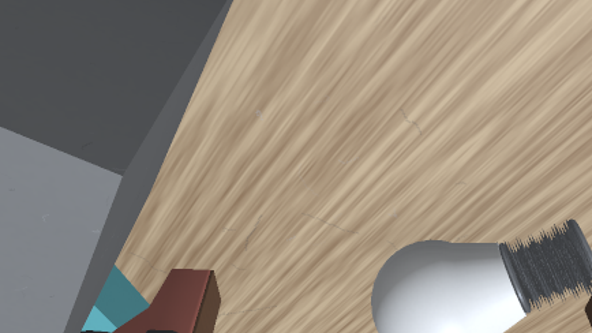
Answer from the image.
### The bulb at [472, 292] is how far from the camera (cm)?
10.1 cm

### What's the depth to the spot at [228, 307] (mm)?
144 mm

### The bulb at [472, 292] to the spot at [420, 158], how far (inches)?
1.2 in

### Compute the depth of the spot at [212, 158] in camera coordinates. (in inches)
4.5 in

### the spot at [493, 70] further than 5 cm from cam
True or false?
true

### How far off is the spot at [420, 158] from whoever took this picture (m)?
0.109 m

